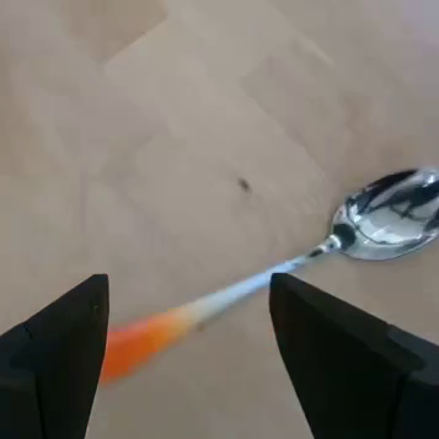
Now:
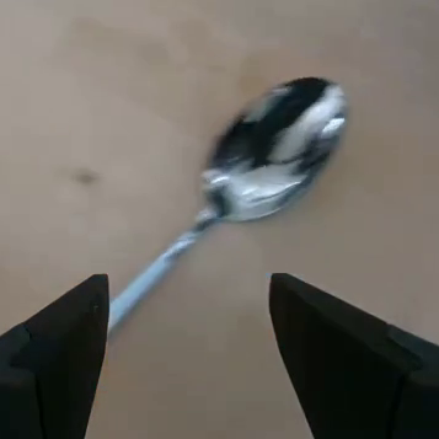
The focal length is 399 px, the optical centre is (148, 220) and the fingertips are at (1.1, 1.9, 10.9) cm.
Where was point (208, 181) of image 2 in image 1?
[347, 216]
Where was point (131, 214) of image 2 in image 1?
[269, 226]
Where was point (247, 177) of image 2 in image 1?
[379, 222]
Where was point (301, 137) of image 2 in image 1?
[434, 203]
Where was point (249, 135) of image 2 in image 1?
[390, 190]
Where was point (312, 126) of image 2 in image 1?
out of view
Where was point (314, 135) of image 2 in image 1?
out of view
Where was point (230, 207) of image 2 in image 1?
[354, 243]
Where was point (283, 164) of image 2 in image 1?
[415, 219]
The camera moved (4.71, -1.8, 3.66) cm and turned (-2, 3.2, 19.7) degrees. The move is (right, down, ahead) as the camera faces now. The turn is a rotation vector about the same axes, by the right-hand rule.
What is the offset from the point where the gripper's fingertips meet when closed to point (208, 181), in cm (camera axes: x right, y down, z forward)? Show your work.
Match in image 1: (347, 216)
Lens distortion: small
Corrected for the turn = (347, 216) rotated by (2, -3.2, -19.7) degrees = (306, 141)
Parallax in x = 306 - 208 = 98 px
Pixels from centre = 306 - 148 = 158 px
Depth = (focal length * move right - pixels from centre * move ahead) / parallax = (399 * 4.71 - 158 * 3.66) / 98 = (1879.29 - 578.28) / 98 = 1301.01 / 98 = 13.3 cm
Right of the camera = (x - centre x) * depth / focal length = (208 - 148) * 13.3 / 399 = 2.0 cm
Down from the camera = (y - centre y) * depth / focal length = (181 - 220) * 13.3 / 399 = -1.3 cm
From the fingertips = (right, down, depth) - fingertips = (2.0, -1.3, 13.3) - (1.1, 1.9, 10.9) = (0.9, -3.2, 2.4) cm
Between the fingers? no
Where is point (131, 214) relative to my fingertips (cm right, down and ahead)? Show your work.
Match in image 1: (269, 226)
Lens distortion: small
Corrected for the turn = (269, 226) rotated by (2, -3.2, -19.7) degrees = (238, 176)
Parallax in x = 238 - 131 = 107 px
Pixels from centre = 238 - 148 = 90 px
Depth = (focal length * move right - pixels from centre * move ahead) / parallax = (399 * 4.71 - 90 * 3.66) / 107 = (1879.29 - 329.4) / 107 = 1549.89 / 107 = 14.5 cm
Right of the camera = (x - centre x) * depth / focal length = (131 - 148) * 14.5 / 399 = -0.6 cm
Down from the camera = (y - centre y) * depth / focal length = (214 - 220) * 14.5 / 399 = -0.2 cm
From the fingertips = (right, down, depth) - fingertips = (-0.6, -0.2, 14.5) - (1.1, 1.9, 10.9) = (-1.7, -2.1, 3.6) cm
Between the fingers? no
